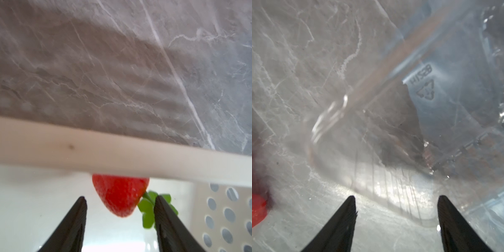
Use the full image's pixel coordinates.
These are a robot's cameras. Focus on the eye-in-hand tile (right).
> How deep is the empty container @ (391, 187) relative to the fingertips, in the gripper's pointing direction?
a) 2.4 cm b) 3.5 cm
a) 2.4 cm
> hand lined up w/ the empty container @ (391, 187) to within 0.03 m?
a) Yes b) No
a) Yes
